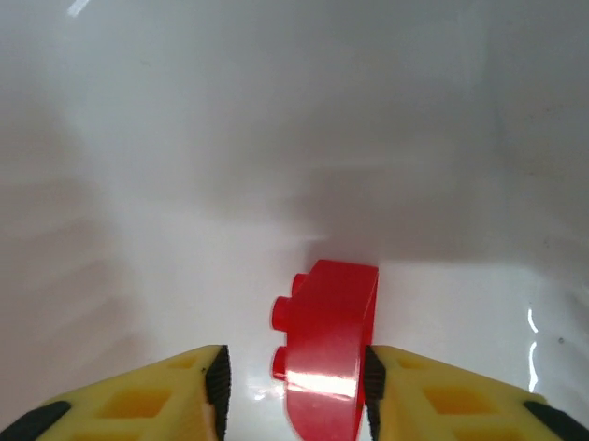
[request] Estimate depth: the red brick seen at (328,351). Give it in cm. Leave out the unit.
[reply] 8.7
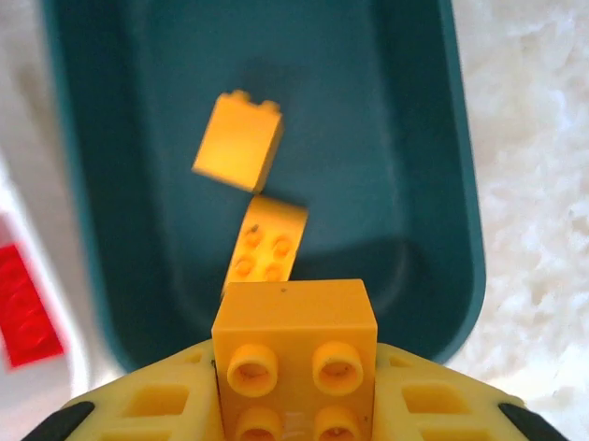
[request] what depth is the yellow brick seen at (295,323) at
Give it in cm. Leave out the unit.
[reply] 6.8
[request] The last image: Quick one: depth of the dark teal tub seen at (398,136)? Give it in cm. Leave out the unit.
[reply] 20.6
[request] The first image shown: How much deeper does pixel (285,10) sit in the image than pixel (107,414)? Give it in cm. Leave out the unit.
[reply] 3.8
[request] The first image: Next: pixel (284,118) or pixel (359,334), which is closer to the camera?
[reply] pixel (359,334)
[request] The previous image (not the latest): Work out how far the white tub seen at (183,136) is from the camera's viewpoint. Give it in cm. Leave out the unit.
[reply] 11.7
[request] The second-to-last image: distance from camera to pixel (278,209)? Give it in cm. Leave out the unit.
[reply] 11.6
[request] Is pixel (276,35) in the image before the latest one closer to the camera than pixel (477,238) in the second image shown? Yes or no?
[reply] Yes
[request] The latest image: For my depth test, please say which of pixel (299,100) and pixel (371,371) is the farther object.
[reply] pixel (299,100)
